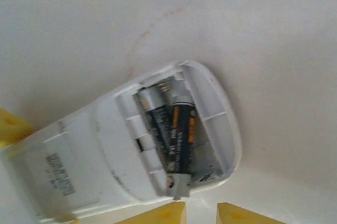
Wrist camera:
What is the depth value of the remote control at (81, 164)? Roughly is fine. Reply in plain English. About 124 mm from the camera.
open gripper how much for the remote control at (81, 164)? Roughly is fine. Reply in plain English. Looks like 53 mm.
